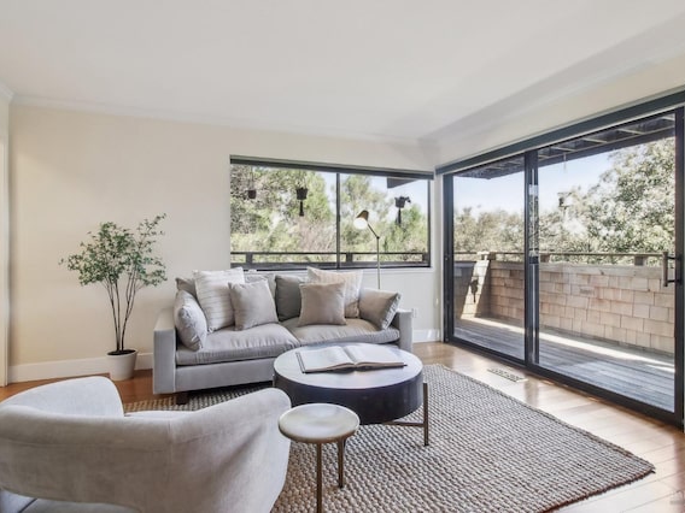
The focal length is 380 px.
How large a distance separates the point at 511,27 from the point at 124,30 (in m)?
2.34

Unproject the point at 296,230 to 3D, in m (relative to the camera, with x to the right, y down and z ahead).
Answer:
(-0.52, -0.29, 4.18)

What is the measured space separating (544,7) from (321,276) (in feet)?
8.33

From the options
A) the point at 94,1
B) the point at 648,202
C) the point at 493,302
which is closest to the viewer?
the point at 94,1

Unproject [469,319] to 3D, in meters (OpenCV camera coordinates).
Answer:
(1.48, 0.74, 4.46)

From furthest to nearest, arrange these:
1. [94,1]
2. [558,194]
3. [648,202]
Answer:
1. [558,194]
2. [648,202]
3. [94,1]

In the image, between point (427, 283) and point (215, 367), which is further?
point (427, 283)

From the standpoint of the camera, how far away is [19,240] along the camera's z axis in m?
3.16

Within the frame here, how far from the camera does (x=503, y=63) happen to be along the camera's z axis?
9.03 feet

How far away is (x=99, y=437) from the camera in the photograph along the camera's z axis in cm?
87

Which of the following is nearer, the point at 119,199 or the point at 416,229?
the point at 119,199

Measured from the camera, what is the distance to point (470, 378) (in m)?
3.33

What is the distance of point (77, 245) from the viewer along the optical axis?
332 cm

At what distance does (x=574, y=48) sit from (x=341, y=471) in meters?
2.97

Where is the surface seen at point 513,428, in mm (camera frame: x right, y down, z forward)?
(1084, 1097, 2447)

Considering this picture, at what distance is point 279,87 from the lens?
3.08 metres

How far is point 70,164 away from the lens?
3305 mm

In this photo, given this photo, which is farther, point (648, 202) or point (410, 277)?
point (410, 277)

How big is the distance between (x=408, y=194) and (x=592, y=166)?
6.55 ft

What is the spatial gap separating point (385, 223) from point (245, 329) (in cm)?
226

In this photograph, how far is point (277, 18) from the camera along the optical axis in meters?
2.15

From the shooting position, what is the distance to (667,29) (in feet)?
7.68

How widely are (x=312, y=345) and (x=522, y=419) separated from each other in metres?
1.57
